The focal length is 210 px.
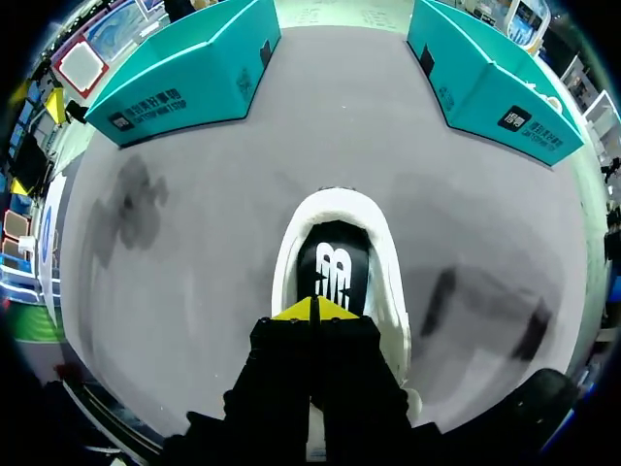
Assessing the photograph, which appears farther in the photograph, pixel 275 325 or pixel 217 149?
pixel 217 149

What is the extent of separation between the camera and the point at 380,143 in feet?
0.795

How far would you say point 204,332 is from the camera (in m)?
0.199

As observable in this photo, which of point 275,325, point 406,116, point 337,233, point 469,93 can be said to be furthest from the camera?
point 406,116

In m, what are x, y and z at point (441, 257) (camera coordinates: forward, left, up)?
(0.204, -0.147, -0.040)

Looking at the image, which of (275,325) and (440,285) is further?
(440,285)

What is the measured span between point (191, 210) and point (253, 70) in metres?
0.236

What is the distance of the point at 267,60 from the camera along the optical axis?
0.293 meters

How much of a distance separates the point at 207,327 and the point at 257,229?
5.43 inches

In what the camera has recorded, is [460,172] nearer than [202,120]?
Yes

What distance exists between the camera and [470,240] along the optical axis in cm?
20.5

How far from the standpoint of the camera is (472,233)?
0.679 feet

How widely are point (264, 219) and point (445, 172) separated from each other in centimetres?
23.9

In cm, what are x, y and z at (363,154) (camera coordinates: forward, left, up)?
(23.9, -5.9, 8.4)

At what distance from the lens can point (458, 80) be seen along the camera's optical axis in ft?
0.602

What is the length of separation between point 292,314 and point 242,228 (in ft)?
0.522

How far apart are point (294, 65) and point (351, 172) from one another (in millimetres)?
248

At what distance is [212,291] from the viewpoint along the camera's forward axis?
0.211m

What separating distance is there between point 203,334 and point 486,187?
42.9 cm

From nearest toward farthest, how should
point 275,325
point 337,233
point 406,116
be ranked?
point 275,325, point 337,233, point 406,116

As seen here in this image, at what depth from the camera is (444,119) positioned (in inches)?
9.76

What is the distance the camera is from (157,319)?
204 millimetres

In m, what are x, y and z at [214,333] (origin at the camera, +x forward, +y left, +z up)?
(0.199, 0.119, -0.131)
